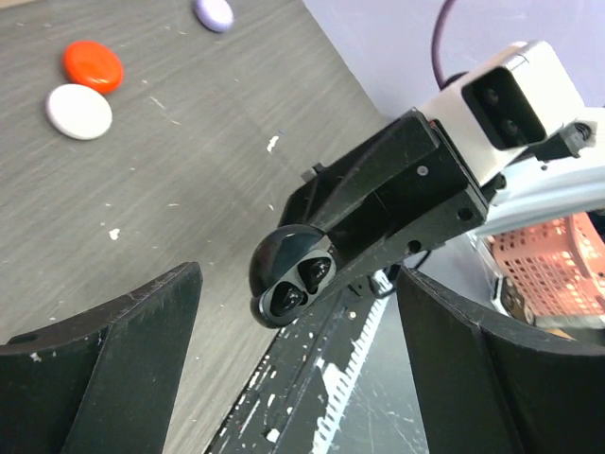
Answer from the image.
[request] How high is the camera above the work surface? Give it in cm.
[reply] approximately 34.2 cm
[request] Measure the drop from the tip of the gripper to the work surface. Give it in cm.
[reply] approximately 23.0 cm
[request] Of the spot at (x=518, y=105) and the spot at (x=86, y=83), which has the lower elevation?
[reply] the spot at (x=86, y=83)
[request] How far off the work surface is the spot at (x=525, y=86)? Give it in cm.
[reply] approximately 30.7 cm
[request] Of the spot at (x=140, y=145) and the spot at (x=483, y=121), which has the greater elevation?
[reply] the spot at (x=483, y=121)
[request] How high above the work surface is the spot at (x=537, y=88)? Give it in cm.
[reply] approximately 31.0 cm
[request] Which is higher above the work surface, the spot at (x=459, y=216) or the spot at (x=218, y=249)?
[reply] the spot at (x=459, y=216)
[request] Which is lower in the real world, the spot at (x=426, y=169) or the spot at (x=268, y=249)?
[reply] the spot at (x=268, y=249)
